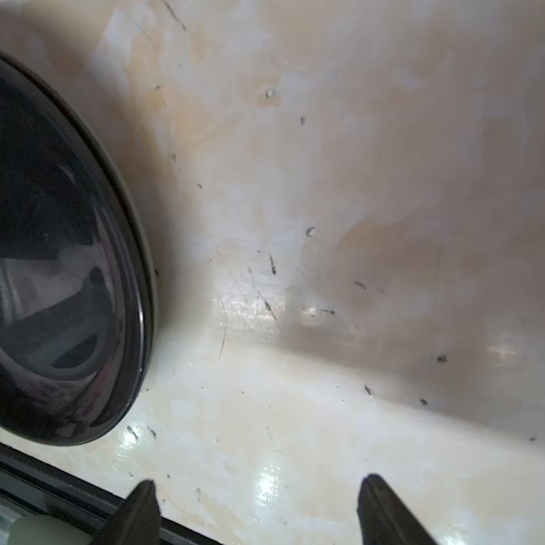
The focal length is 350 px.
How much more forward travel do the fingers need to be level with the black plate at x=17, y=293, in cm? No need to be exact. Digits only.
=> 8
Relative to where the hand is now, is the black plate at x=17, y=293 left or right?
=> left
